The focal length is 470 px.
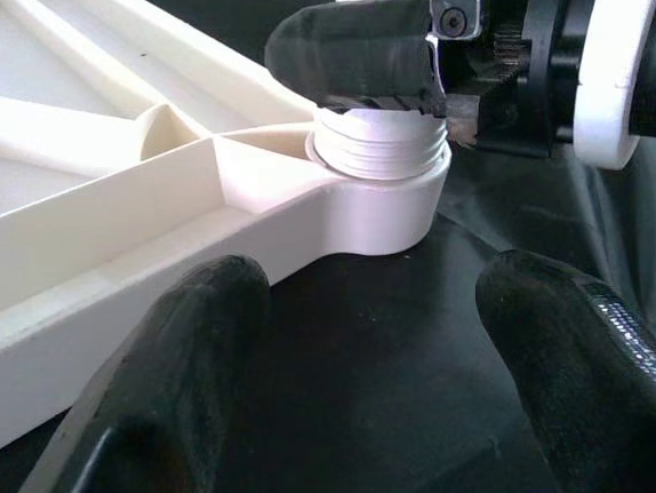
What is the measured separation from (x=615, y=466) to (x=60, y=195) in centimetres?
13.1

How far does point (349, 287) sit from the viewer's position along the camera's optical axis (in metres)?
0.172

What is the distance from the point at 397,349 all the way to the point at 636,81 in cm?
9.8

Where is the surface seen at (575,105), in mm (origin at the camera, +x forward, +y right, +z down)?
(96, 51, -29)

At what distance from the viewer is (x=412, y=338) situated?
0.511 feet

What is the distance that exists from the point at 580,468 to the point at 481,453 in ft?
0.216

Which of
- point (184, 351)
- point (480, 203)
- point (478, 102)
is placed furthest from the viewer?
point (480, 203)

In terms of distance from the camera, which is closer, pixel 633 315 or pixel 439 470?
pixel 633 315

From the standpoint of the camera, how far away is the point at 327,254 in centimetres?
18.2

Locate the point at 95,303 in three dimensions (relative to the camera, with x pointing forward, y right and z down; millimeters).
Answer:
(110, -55, 13)

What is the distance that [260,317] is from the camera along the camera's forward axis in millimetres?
96

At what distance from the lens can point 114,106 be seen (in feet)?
0.752

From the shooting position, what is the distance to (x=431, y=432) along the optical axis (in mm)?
131

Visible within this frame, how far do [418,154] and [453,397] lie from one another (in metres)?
0.076

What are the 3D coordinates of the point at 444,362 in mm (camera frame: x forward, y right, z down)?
(147, 37, 37)

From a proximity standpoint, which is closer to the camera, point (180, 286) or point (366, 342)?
point (180, 286)

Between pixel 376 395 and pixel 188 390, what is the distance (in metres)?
0.089

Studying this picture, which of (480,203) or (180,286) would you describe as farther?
(480,203)

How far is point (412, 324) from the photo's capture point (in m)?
0.160

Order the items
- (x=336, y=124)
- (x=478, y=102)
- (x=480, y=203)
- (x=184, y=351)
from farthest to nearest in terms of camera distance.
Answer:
(x=480, y=203), (x=336, y=124), (x=478, y=102), (x=184, y=351)

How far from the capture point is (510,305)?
84 mm

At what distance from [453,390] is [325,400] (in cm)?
3.9

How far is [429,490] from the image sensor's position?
0.120 m
